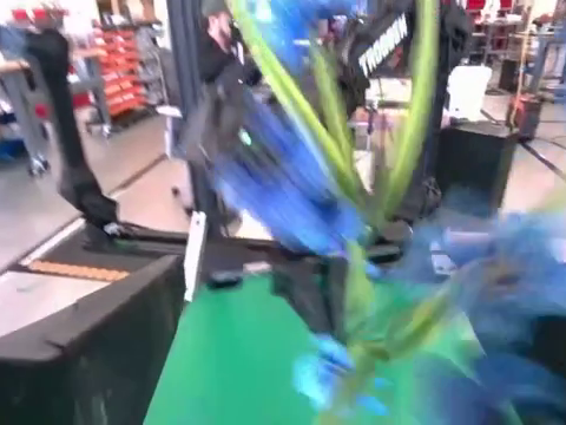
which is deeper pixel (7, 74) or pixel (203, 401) Pixel (7, 74).
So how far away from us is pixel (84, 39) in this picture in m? 4.400 metres.
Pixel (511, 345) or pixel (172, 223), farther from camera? Pixel (172, 223).
